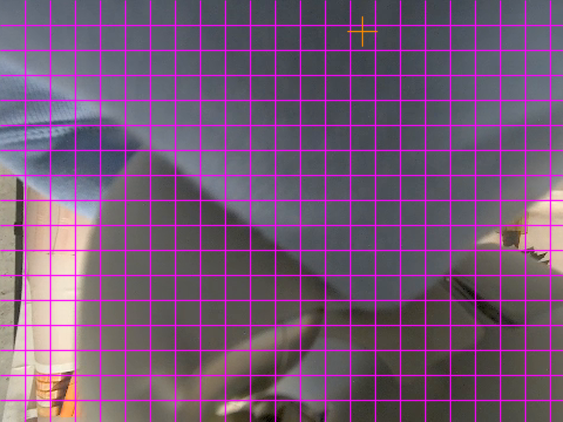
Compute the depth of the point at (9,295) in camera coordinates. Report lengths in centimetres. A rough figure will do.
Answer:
80 cm.
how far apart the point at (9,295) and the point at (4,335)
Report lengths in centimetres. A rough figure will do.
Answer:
10 cm.
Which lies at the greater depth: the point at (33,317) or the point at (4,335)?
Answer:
The point at (4,335).
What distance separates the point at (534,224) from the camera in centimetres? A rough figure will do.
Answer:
33 cm.
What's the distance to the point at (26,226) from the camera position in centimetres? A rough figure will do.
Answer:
57 cm.
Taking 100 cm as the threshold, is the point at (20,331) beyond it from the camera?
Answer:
Nope.
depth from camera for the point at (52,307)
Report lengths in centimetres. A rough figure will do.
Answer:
58 cm.
